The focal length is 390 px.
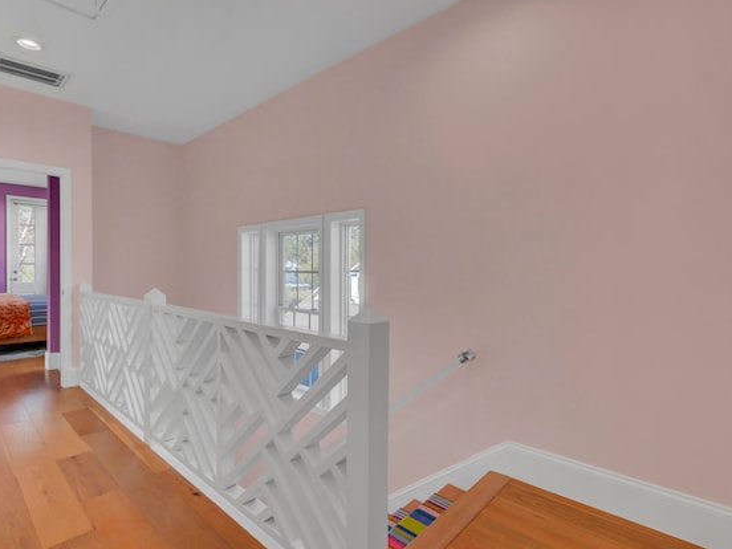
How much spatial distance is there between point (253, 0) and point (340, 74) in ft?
2.75

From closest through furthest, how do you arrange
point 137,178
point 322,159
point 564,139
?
point 564,139 < point 322,159 < point 137,178

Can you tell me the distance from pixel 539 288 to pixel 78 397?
149 inches

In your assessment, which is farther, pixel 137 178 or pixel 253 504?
pixel 137 178

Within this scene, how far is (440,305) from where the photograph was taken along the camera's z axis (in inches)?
91.7

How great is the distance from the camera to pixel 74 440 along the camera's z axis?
247 cm

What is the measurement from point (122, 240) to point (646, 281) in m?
4.82

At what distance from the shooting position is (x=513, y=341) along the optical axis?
2.02 meters

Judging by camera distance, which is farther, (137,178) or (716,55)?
(137,178)

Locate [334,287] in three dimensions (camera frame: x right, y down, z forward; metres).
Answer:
(-0.25, 0.10, 3.10)

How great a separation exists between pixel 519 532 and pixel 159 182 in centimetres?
491

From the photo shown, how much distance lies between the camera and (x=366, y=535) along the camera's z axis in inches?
46.0

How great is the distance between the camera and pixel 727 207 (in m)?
1.48

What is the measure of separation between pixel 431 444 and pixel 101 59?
3623 mm

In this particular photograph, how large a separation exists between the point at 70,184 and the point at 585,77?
424cm

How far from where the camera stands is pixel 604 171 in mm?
1758

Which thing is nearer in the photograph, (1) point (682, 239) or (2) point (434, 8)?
(1) point (682, 239)

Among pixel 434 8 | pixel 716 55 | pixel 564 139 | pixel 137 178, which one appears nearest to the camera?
pixel 716 55

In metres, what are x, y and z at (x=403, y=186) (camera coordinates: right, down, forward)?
(0.25, -0.58, 2.52)

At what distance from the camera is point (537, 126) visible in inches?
77.1

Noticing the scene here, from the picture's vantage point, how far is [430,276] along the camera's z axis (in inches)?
94.0

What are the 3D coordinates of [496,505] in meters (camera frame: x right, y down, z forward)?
(0.60, 1.07, 1.78)

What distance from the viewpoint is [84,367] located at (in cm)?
364
